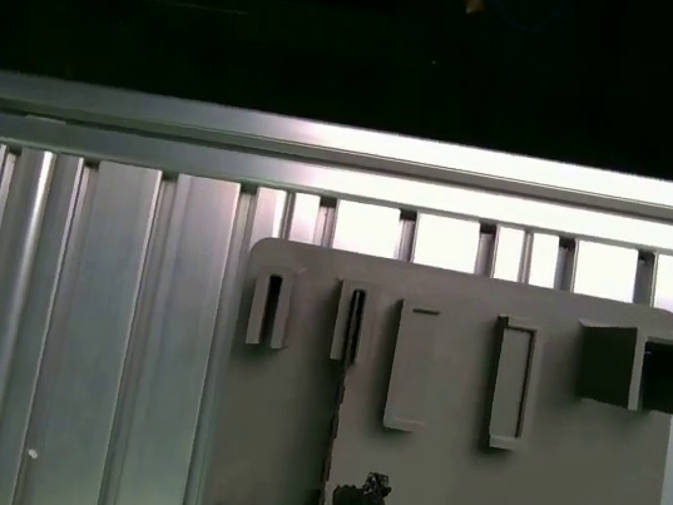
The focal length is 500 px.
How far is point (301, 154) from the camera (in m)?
0.250
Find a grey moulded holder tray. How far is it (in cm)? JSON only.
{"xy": [495, 396], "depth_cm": 22.4}
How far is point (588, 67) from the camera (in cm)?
104.3
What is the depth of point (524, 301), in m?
0.236
